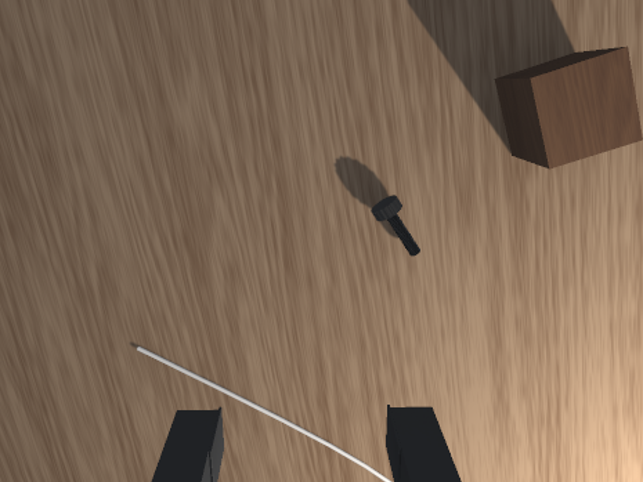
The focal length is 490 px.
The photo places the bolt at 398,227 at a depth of 0.321 meters.
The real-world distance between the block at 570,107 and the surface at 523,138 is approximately 0.035 meters.
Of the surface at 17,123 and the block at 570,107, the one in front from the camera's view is the block at 570,107.
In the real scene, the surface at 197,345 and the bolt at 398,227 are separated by 0.168 meters, point to point.
